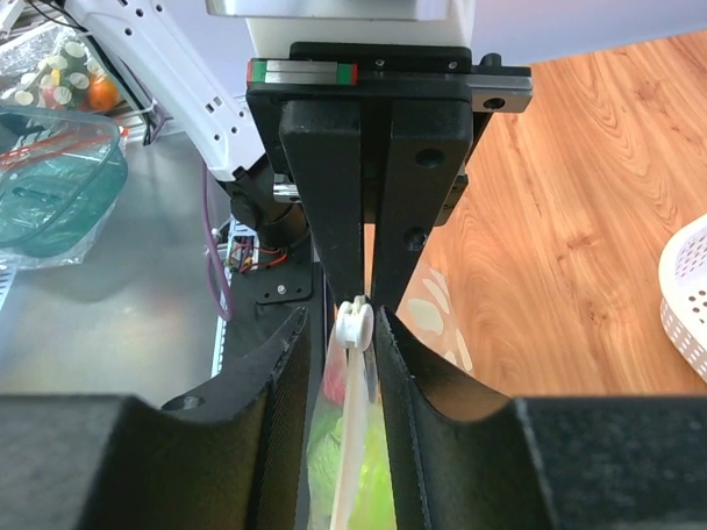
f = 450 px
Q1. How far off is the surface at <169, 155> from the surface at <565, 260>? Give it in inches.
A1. 24.0in.

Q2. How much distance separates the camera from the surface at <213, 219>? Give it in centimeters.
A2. 63.3cm.

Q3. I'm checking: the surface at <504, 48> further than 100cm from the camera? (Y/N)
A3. N.

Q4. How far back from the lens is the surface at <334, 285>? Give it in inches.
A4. 6.3in.

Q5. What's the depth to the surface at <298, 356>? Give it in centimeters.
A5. 11.1cm.

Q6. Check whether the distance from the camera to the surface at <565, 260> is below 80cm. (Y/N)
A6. Y.

